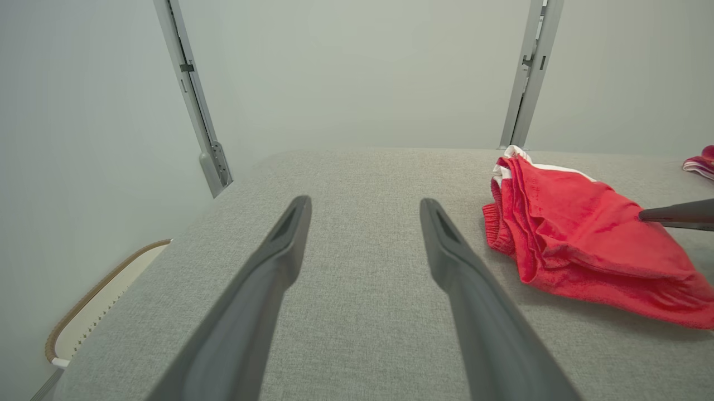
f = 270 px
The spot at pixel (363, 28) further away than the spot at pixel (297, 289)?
Yep
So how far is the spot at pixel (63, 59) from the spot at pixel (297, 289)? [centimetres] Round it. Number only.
61
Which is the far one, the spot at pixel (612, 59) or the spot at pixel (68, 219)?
spot at pixel (612, 59)
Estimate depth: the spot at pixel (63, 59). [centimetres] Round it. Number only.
45
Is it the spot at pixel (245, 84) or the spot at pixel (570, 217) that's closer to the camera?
spot at pixel (570, 217)
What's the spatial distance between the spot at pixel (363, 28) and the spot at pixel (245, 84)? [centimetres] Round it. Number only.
40
